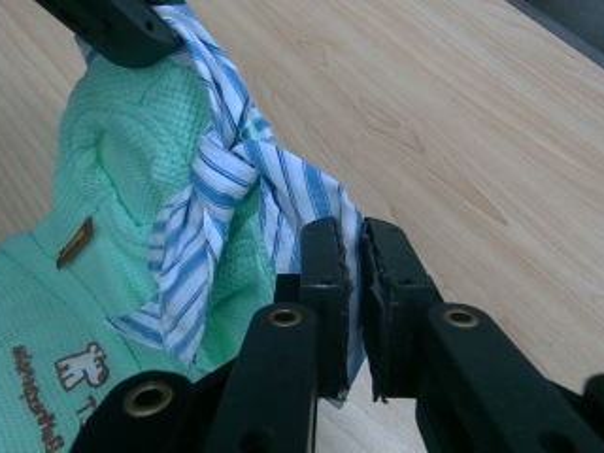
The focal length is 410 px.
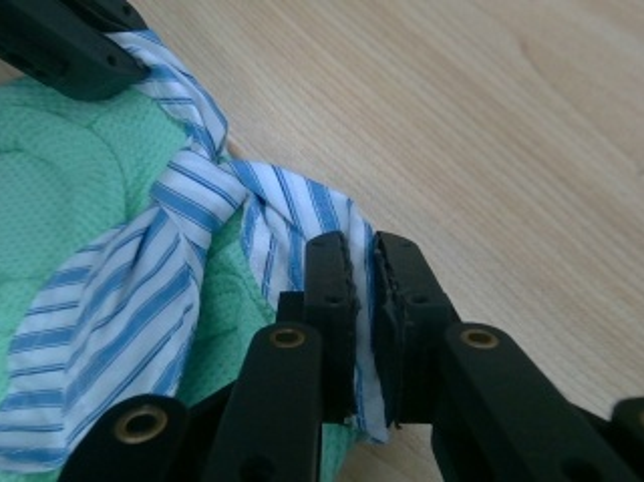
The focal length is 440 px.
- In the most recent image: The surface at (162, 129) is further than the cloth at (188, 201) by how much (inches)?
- Around 0.9 inches.
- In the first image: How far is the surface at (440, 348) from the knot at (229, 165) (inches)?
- Around 2.5 inches.
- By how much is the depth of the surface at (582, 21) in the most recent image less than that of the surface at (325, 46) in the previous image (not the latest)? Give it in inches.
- 6.4 inches.
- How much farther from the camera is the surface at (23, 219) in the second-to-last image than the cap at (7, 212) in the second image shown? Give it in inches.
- 3.9 inches.
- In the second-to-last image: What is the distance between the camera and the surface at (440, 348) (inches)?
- Around 2.5 inches.
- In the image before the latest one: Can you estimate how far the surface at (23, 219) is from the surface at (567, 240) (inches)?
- Around 12.8 inches.
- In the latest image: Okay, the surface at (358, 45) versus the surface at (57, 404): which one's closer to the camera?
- The surface at (57, 404).
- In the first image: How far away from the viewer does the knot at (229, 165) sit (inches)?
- Around 4.0 inches.
